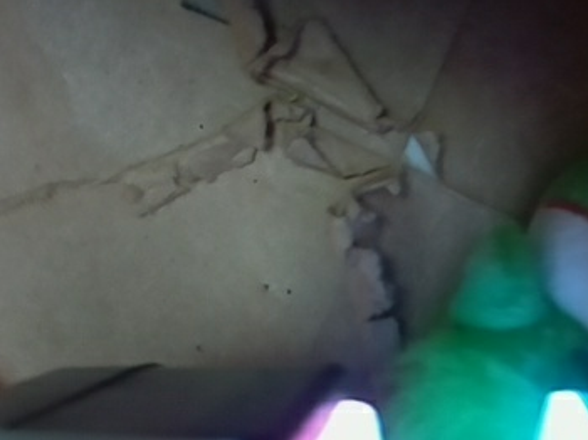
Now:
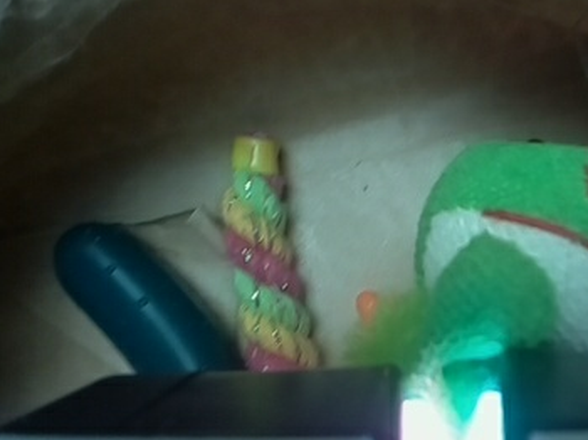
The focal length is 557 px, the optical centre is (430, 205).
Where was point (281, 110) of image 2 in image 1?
out of view
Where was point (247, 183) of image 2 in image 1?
out of view
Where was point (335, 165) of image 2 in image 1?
out of view
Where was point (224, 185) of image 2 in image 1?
out of view
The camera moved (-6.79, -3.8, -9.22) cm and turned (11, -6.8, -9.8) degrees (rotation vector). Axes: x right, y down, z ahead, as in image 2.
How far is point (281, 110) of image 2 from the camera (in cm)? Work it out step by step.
In image 1: out of view, so can't triangulate
Depth ≈ 18.4 cm
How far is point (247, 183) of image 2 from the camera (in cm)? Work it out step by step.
In image 1: out of view, so can't triangulate
Depth ≈ 17.1 cm
